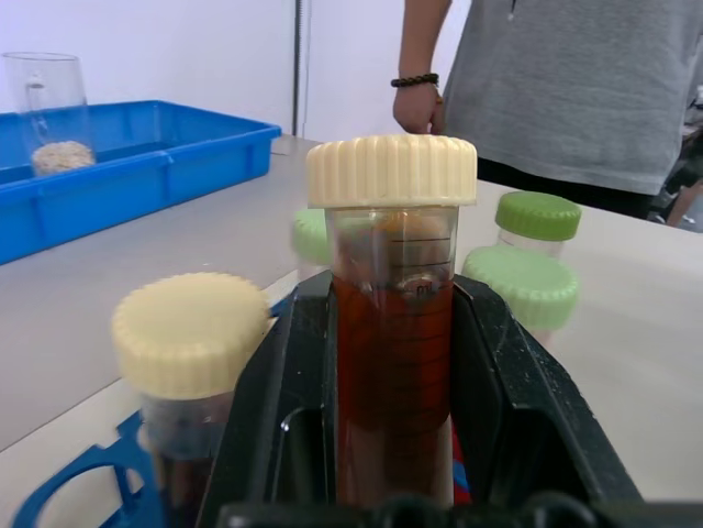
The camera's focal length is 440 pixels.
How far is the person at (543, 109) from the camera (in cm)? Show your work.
True size ≈ 48.0 cm
Edges: (392, 109), (689, 109)
Apparent size = 689 - 392 = 297 px
Depth = focal length · true size / apparent size = 440 · 48.0 / 297 = 71.1 cm
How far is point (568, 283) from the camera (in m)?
0.13
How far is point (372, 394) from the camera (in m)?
0.08
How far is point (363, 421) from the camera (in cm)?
8.6
